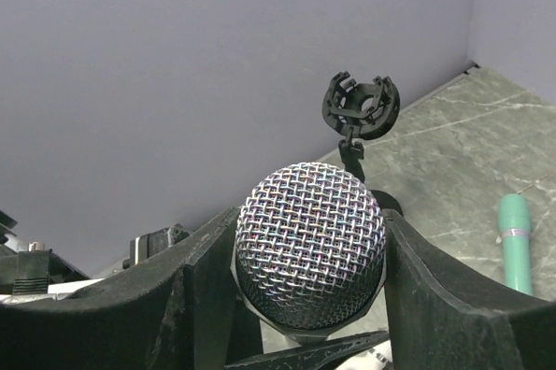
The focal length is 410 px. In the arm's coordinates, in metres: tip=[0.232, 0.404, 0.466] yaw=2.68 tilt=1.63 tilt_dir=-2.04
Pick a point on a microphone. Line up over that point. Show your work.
Microphone: at (309, 237)
Where the gripper would land: (311, 217)
Gap right in the image ≈ 0.006 m
Gap up in the image ≈ -0.024 m
Image right, in the arm's axes = (cos(yaw), sin(yaw)) = (cos(2.68), sin(2.68)) = (-0.895, 0.445)
Image up, in the arm's axes = (-sin(yaw), cos(yaw)) = (-0.445, -0.895)
Move = gap right × image right + gap up × image up = 0.006 × (-0.895, 0.445) + (-0.024) × (-0.445, -0.895) = (0.005, 0.024) m
Target = tip + move = (0.232, 0.404) + (0.005, 0.024) = (0.237, 0.428) m
Length of the move = √(0.005² + 0.024²) = 0.025 m
Already lined up (within 0.02 m)? 0.025 ≥ 0.02, so no
